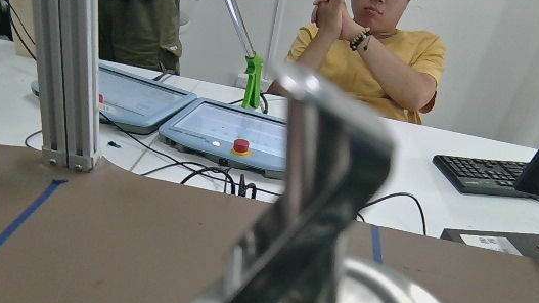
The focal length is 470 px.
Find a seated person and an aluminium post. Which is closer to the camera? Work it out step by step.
Seated person: pixel (376, 30), depth: about 146.9 cm
Aluminium post: pixel (72, 71), depth: about 52.7 cm
Compare the depths: 52.7 < 146.9
Closer to the camera: aluminium post
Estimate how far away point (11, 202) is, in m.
0.533
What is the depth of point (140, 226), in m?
0.536
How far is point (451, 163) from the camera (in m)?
1.029
